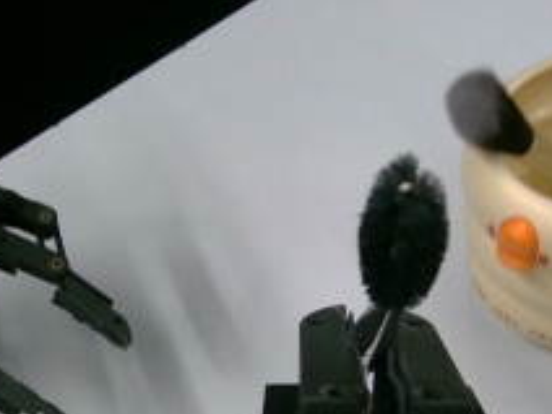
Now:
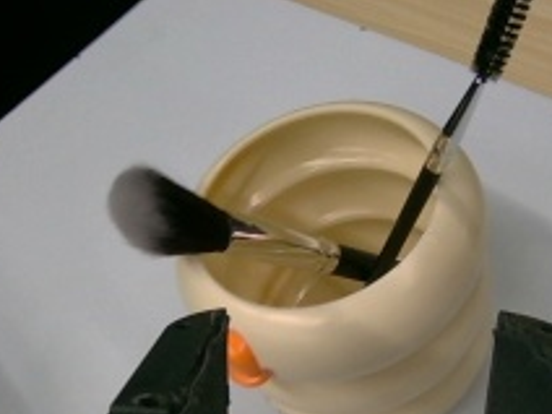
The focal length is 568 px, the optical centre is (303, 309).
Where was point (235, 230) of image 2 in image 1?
[536, 138]
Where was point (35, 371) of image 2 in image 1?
[254, 241]
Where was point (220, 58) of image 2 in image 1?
out of view
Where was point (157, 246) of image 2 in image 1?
[482, 140]
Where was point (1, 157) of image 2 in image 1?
[226, 52]
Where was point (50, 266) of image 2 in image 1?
[272, 156]
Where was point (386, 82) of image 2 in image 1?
out of view
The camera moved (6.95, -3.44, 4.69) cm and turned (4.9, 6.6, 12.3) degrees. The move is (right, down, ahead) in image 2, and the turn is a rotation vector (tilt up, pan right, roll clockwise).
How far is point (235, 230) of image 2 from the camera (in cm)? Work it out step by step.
In image 1: (536, 138)
Lens distortion: small
With the camera's turn undone = (536, 138) rotated by (-4.9, -6.6, -12.3) degrees = (425, 159)
Parallax in x = 425 − 235 = 190 px
Pixels from centre = 425 − 303 = 122 px
Depth = (focal length × move right − pixels from centre × move ahead) / parallax = (568 × 6.95 − 122 × 4.69) / 190 = (3947.6 − 572.18) / 190 = 3375.42 / 190 = 17.8 cm
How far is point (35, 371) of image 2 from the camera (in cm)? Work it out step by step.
In image 1: (254, 241)
Lens distortion: small
With the camera's turn undone = (254, 241) rotated by (-4.9, -6.6, -12.3) degrees = (180, 308)
Parallax in x = 180 − 35 = 145 px
Pixels from centre = 180 − 303 = -123 px
Depth = (focal length × move right − pixels from centre × move ahead) / parallax = (568 × 6.95 − (-123) × 4.69) / 145 = (3947.6 − (-576.87)) / 145 = 4524.47 / 145 = 31.2 cm
